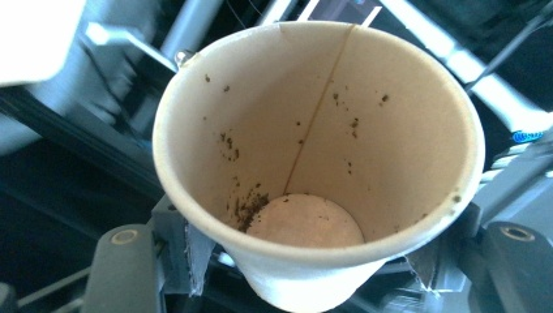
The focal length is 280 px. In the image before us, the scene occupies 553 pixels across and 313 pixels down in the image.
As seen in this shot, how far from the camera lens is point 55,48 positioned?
0.346m

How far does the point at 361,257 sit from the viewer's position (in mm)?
45

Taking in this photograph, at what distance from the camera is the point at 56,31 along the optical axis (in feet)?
1.083

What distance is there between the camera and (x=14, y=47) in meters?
0.292

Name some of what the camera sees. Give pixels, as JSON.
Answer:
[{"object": "paper cup", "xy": [313, 162]}]
